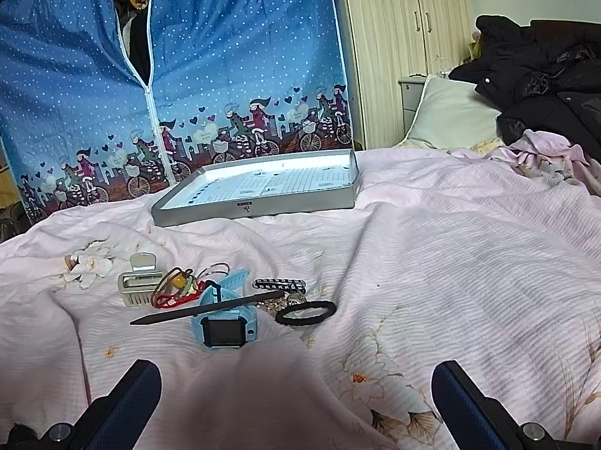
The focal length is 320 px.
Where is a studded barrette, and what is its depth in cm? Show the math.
Location: (280, 285)
Edge pixels: (253, 283), (305, 287)
Apparent size = sqrt((305 - 253)^2 + (287 - 283)^2) = 52 px
Real size ≈ 5.6 cm
Depth = focal length * real size / apparent size = 320 * 5.6 / 52 = 34.5 cm
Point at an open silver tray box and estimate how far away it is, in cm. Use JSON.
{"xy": [276, 202], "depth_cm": 47.2}
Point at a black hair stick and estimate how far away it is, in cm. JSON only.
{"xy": [181, 313], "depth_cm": 27.8}
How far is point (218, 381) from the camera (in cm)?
23.1
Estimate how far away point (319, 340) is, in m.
0.253
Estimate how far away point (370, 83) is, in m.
1.207
